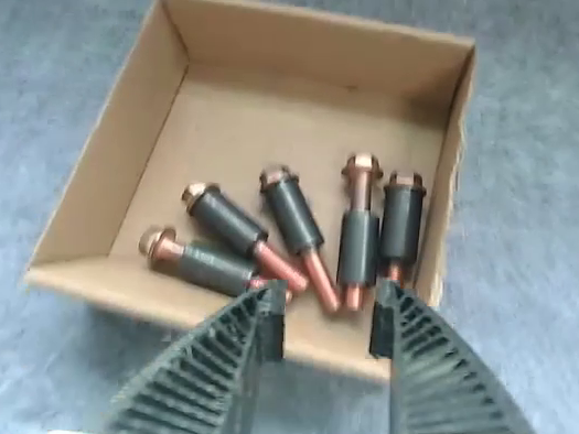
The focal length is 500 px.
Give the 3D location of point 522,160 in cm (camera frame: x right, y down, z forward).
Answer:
(11.9, -2.9, 24.7)

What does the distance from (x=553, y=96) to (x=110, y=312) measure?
251mm

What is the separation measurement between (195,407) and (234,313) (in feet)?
0.097

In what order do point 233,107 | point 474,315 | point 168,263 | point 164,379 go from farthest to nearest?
point 233,107 > point 168,263 > point 474,315 > point 164,379

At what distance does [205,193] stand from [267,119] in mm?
59

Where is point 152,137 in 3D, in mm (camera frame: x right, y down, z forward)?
(-71, -42, 266)

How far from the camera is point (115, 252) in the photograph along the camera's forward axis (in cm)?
25.4

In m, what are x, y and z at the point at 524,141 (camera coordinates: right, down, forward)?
(0.122, -0.039, 0.250)

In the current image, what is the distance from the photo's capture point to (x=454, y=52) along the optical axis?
8.62 inches

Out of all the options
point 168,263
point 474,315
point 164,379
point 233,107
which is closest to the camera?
point 164,379

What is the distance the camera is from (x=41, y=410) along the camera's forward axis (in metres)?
0.235

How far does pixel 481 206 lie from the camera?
24.1 cm

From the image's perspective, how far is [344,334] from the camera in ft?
0.732

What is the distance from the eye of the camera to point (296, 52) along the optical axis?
0.832 feet

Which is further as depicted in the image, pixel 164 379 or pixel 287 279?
pixel 287 279

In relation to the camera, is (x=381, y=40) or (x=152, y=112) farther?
(x=152, y=112)

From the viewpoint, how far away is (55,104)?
11.44 inches

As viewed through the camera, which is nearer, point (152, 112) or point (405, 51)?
point (405, 51)

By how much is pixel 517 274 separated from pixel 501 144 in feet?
0.225

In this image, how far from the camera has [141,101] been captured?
249mm

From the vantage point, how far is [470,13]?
0.917 feet

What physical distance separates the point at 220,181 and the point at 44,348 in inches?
4.45

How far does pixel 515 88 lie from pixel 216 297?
19.0cm
